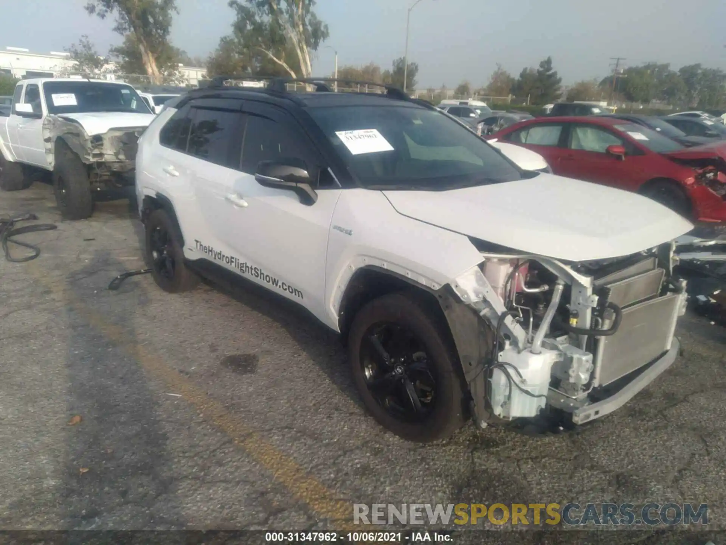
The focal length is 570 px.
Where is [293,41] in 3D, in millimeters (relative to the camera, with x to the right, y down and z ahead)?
(-4620, -15454, 37906)

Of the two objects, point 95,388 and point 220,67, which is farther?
point 220,67

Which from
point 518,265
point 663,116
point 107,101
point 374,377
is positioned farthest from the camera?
point 663,116

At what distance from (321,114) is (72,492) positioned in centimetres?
251

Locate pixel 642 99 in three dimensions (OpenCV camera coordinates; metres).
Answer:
(33.04, -20.47, 67.00)

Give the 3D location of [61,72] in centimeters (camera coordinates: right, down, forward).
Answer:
(-1521, -1009, 2859)

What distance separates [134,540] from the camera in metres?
2.47

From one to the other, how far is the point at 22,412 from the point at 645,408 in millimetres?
3793

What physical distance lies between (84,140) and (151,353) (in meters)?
4.74

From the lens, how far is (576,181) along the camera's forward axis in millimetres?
3908

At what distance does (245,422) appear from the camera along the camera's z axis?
3.34 metres

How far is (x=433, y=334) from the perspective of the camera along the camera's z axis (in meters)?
2.71

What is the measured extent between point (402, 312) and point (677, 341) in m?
1.69

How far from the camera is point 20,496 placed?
8.87ft

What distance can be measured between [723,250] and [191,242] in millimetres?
4295

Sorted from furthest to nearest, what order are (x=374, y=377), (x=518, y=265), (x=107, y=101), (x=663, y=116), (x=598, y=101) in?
1. (x=598, y=101)
2. (x=663, y=116)
3. (x=107, y=101)
4. (x=374, y=377)
5. (x=518, y=265)

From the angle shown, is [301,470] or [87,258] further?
[87,258]

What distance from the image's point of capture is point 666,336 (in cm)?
310

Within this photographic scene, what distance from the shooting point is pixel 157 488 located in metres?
2.78

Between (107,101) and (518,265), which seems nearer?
(518,265)

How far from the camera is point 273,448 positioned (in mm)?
3104

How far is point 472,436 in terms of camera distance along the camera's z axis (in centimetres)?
320

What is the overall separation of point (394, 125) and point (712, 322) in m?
3.15
